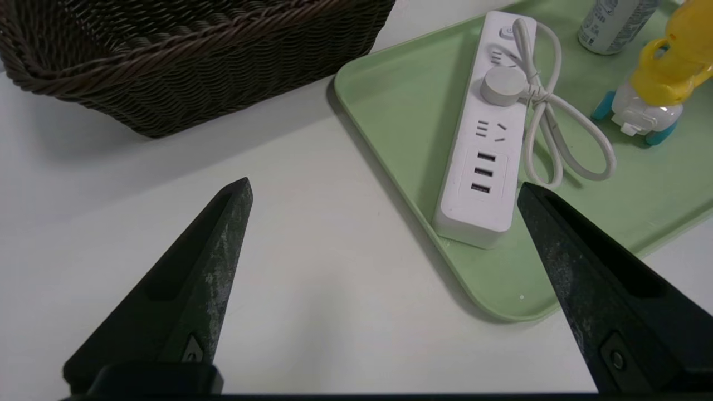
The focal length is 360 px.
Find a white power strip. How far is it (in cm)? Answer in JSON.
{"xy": [476, 202], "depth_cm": 24.1}
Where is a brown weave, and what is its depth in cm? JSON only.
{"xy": [167, 63], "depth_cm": 22.6}
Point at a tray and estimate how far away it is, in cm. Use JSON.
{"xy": [399, 87], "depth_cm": 33.8}
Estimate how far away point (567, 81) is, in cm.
33.9
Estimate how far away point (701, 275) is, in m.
0.25
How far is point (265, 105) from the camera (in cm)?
33.4
